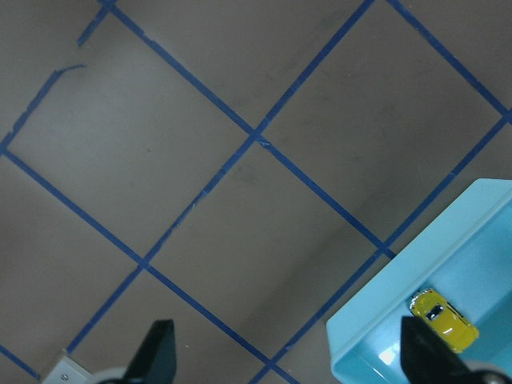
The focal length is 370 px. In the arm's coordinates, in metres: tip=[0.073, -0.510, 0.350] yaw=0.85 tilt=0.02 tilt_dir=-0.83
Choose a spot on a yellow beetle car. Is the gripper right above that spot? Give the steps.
Yellow beetle car: pixel (429, 306)
Going straight down, the gripper lands at: (268, 204)
Error right in the picture ≈ 0.216 m
Error up in the picture ≈ -0.137 m
Picture right, in the arm's axes = (cos(yaw), sin(yaw)) = (cos(0.85), sin(0.85)) = (0.660, 0.751)
Picture up, in the arm's axes = (-sin(yaw), cos(yaw)) = (-0.751, 0.660)
Move = error right × picture right + error up × picture up = 0.216 × (0.660, 0.751) + (-0.137) × (-0.751, 0.660) = (0.245, 0.072) m
Target = tip + move = (0.073, -0.510) + (0.245, 0.072) = (0.318, -0.438) m
Length of the move = √(0.245² + 0.072²) = 0.255 m
Lined up (within 0.02 m)? 0.255 ≥ 0.02, so no
